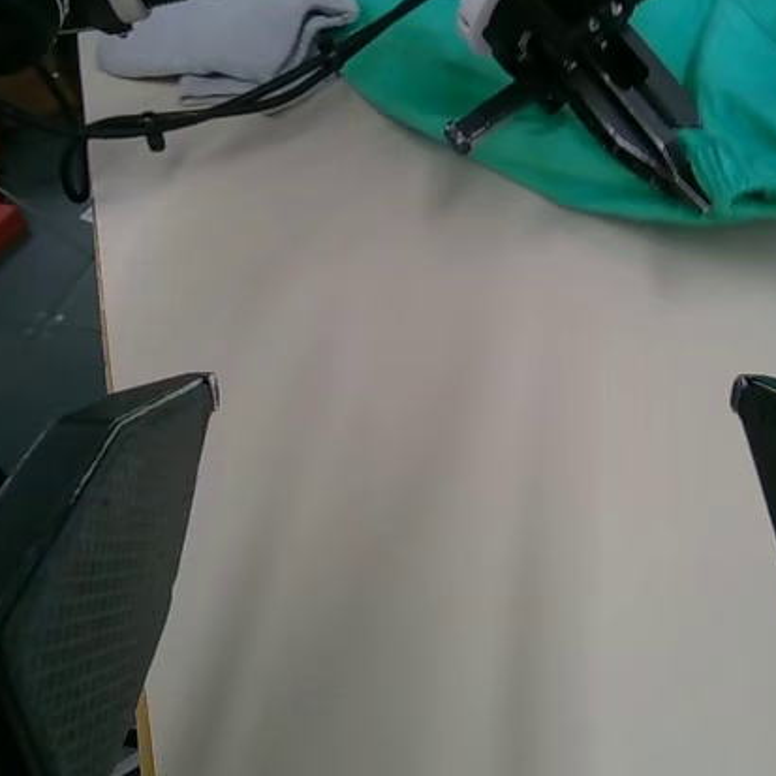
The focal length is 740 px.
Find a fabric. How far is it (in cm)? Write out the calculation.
Location: (226, 42)
Endpoints: (119, 76), (353, 2)
Size in the image = sqrt((353 - 119)^2 + (76 - 2)^2) = 245 px
True size ≈ 13.9 cm
Distance from the camera = focal length * true size / size in the image = 740 * 13.9 / 245 = 42.0 cm
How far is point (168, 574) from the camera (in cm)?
8.7
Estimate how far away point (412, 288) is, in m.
0.300
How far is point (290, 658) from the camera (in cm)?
21.2
